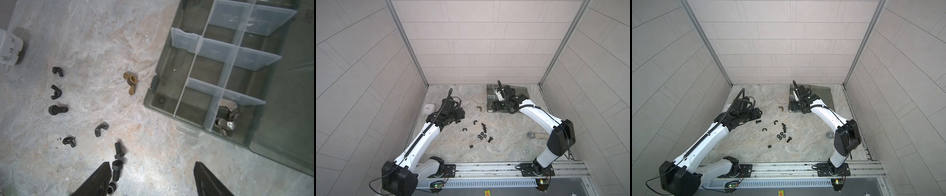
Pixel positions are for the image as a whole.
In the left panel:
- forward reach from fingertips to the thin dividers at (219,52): 17.1 cm
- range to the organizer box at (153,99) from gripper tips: 18.4 cm
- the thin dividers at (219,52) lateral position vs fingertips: 13.4 cm right
